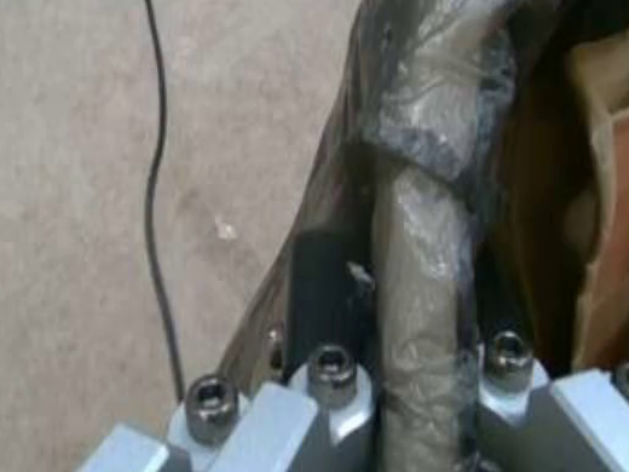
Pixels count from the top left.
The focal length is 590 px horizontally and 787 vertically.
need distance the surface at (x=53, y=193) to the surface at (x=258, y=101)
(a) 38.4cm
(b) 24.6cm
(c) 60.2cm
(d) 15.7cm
(b) 24.6cm
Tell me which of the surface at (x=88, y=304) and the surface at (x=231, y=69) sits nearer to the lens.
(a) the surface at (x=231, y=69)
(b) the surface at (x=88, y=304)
(b) the surface at (x=88, y=304)
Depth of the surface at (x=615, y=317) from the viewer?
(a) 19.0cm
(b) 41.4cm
(a) 19.0cm
